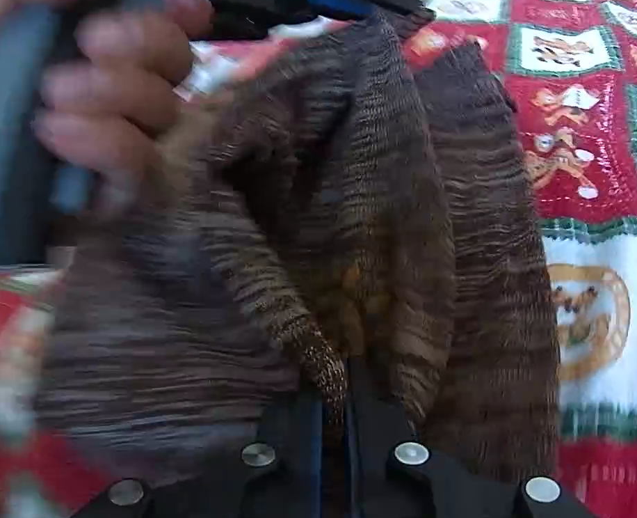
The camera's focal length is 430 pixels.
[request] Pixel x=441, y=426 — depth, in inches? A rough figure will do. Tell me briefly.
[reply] Along the camera's viewing axis, pixel x=441, y=426 is 5 inches out.
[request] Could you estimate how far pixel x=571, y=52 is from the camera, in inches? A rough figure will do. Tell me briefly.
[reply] In this image, the depth of pixel x=571, y=52 is roughly 11 inches.
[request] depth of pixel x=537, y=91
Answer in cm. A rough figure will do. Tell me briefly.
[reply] The range from the camera to pixel x=537, y=91 is 25 centimeters.
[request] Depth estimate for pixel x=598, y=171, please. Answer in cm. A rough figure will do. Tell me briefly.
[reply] Seen from the camera, pixel x=598, y=171 lies at a depth of 19 centimeters.
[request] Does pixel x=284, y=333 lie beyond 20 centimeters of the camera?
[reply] No
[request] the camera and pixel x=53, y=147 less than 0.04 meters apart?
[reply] No
